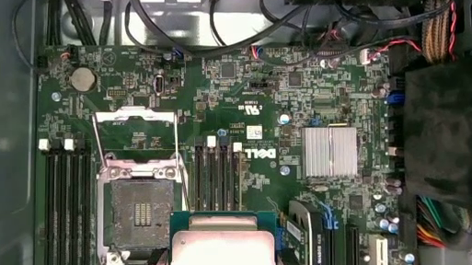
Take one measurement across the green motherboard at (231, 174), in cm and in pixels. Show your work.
Actual size ≈ 30.0 cm
Endpoints: (35, 171), (387, 178)
Apparent size = √((387 - 35)² + (178 - 171)²) = 352 px
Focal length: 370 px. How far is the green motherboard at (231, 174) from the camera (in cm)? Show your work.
Depth = focal length × actual size / apparent size = 370 × 30.0 / 352 = 31.5 cm
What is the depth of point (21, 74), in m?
0.287
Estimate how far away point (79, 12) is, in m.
0.325
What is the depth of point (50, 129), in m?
0.309
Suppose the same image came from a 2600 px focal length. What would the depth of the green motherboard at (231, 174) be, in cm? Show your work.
Depth = focal length × actual size / apparent size = 2600 × 30.0 / 352 = 221.6 cm
